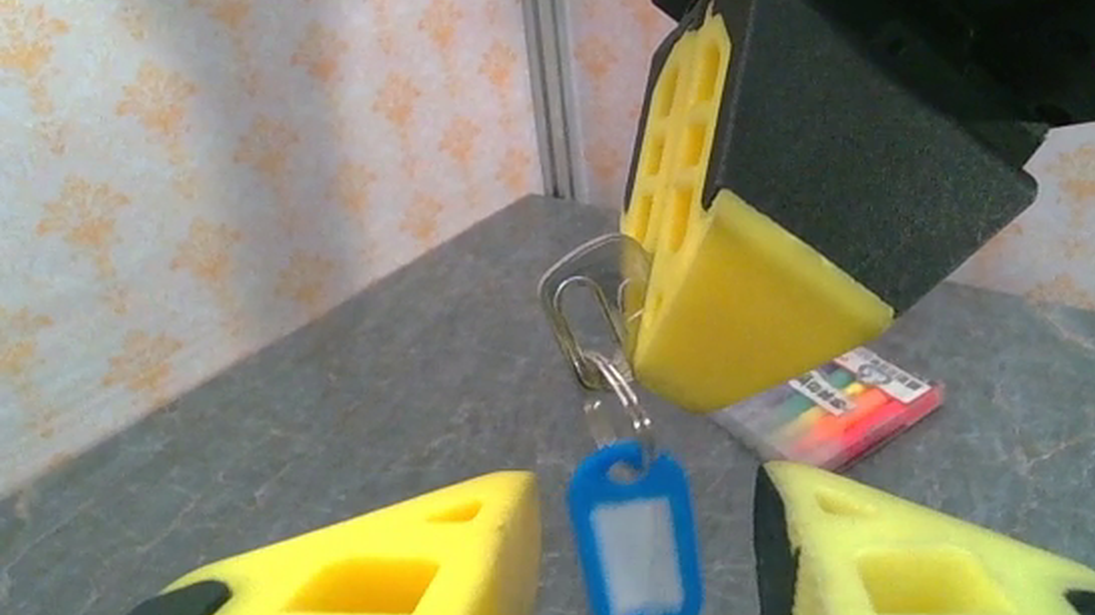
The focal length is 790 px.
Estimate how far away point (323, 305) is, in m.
0.723
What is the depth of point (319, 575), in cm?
7.1
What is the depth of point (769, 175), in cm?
11.4
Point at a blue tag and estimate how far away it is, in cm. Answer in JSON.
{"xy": [634, 523], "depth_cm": 12.7}
